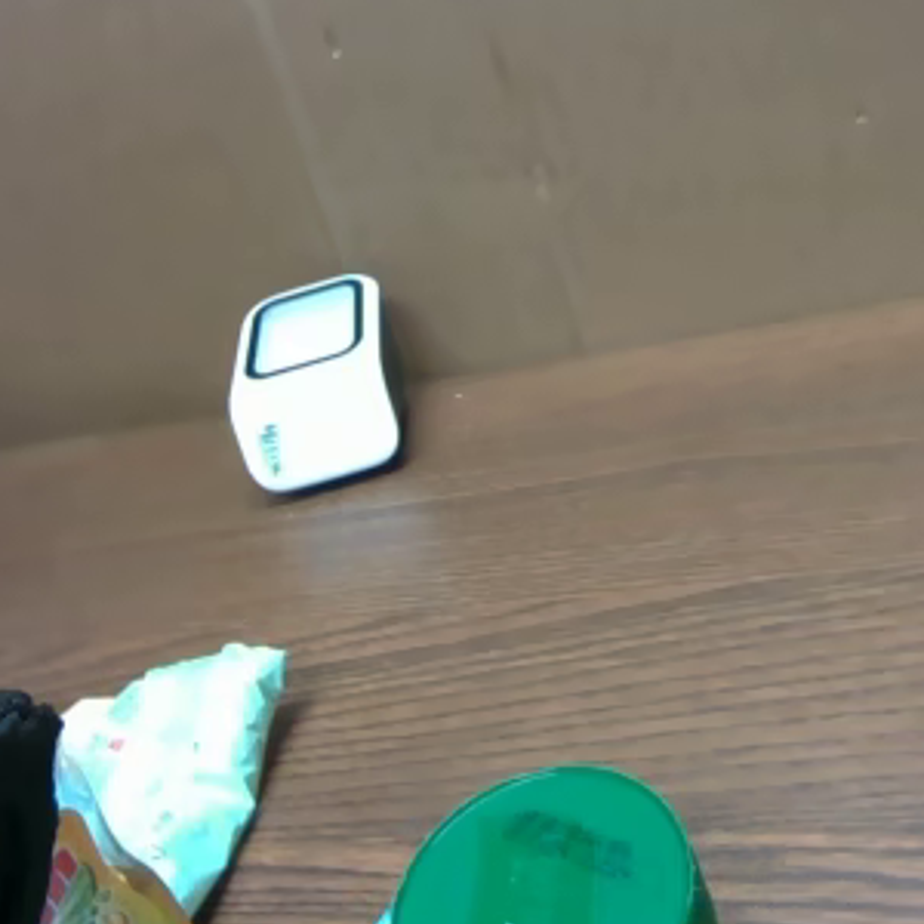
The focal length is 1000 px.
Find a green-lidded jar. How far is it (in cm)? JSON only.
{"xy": [559, 860], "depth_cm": 20.9}
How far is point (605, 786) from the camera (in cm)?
22.4
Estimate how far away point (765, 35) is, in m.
0.552
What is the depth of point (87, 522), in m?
0.630
